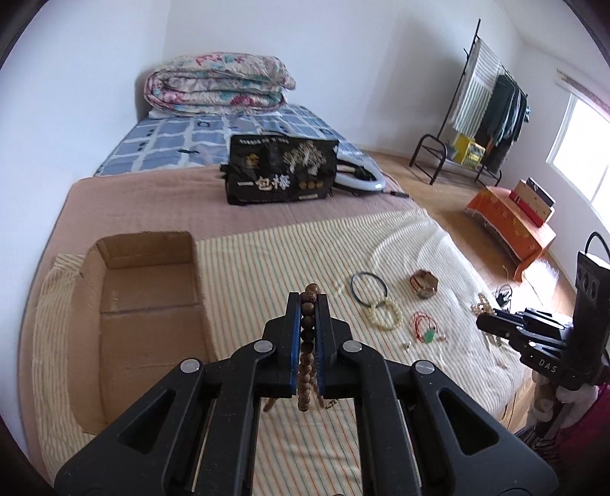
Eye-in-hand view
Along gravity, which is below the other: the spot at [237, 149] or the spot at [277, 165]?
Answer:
the spot at [277, 165]
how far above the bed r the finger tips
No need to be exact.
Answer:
17 cm
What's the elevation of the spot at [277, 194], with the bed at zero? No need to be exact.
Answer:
2 cm
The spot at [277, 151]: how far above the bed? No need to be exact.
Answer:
11 cm
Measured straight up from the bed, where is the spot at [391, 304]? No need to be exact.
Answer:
0 cm
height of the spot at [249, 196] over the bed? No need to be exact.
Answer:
2 cm
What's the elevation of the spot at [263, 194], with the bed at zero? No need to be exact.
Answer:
2 cm
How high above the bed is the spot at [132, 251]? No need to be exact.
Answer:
4 cm
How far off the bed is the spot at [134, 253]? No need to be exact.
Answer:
3 cm
